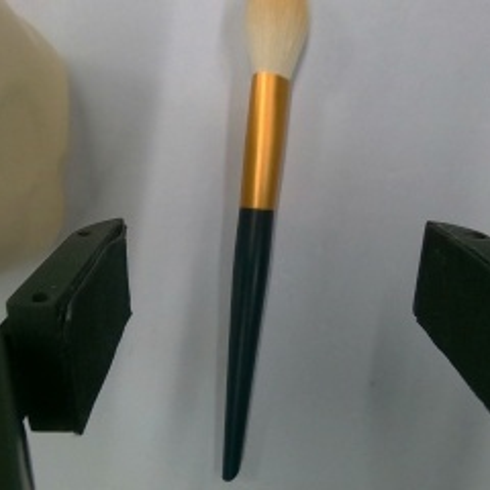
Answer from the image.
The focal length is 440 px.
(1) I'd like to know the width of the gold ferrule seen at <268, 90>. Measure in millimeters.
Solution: 14 mm
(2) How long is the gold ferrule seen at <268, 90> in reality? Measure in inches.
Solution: 1.8 in
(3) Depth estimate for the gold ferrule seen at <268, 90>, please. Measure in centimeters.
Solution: 15.0 cm
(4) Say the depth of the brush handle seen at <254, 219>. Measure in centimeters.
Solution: 15.4 cm
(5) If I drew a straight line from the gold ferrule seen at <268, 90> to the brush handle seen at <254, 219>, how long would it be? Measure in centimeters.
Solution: 4.4 cm
